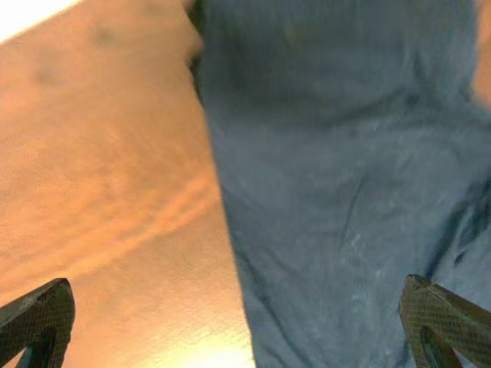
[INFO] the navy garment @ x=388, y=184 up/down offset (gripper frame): down by 6.8 cm
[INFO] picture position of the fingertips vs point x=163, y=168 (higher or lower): lower
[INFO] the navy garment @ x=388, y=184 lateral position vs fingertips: right by 15.2 cm
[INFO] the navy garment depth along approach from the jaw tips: 22.9 cm
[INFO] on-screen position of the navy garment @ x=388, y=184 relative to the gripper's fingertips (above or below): above
